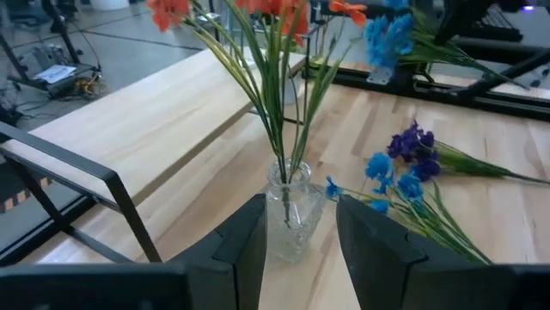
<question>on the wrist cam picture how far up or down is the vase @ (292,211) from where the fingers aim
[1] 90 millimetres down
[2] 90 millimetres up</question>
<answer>[1]</answer>
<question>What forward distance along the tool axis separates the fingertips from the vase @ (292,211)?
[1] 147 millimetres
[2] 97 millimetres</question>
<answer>[1]</answer>
